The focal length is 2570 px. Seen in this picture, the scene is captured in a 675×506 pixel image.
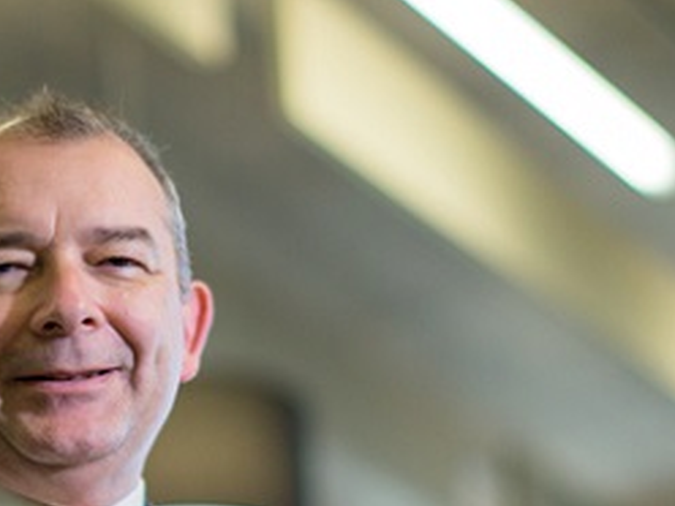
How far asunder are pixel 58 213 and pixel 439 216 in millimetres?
4338

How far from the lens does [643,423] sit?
372 inches

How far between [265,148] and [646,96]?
1073 millimetres

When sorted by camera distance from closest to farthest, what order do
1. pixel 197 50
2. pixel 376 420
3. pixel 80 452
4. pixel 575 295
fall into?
pixel 80 452
pixel 197 50
pixel 575 295
pixel 376 420

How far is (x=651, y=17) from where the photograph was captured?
6.77 metres

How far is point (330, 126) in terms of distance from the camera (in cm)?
564

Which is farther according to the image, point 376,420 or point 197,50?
point 376,420

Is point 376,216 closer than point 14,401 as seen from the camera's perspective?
No

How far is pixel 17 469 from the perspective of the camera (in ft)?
5.59

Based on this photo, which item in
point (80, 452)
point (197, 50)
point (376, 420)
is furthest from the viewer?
point (376, 420)

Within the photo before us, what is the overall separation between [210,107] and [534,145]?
0.97 meters

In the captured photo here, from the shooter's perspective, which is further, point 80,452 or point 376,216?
point 376,216

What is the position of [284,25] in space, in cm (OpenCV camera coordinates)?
(-11, -48, 552)

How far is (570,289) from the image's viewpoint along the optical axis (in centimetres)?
673

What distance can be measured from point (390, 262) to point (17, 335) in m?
6.40

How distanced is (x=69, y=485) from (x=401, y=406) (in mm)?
7218

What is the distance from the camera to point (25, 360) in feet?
5.53

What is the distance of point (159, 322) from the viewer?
68.0 inches

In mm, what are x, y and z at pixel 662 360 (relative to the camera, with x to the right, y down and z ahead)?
(893, 298, 7218)

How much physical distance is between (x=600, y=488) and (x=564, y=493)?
1.23ft

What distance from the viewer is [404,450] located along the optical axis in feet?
28.5

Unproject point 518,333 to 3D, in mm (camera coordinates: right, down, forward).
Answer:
(598, 267, 8642)

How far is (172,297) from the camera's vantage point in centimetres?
176
